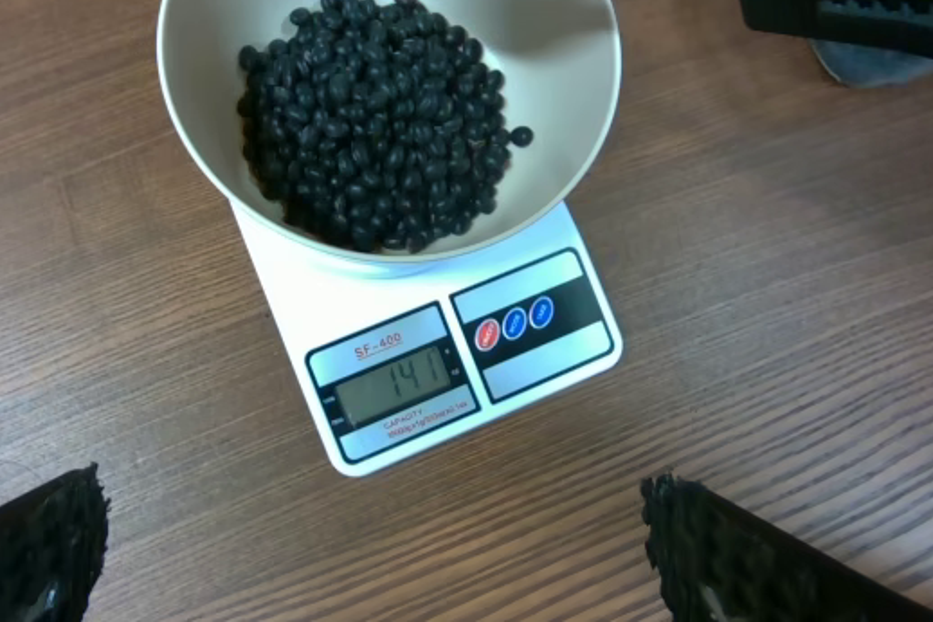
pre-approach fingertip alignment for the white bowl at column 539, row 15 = right 2.5 inches and up 2.8 inches
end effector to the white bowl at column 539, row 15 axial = 8.2 inches
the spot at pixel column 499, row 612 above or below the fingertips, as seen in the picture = below
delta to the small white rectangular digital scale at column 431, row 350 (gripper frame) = right 0.8 inches, down 2.8 inches and forward 6.5 inches
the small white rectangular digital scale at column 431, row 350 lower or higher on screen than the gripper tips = higher
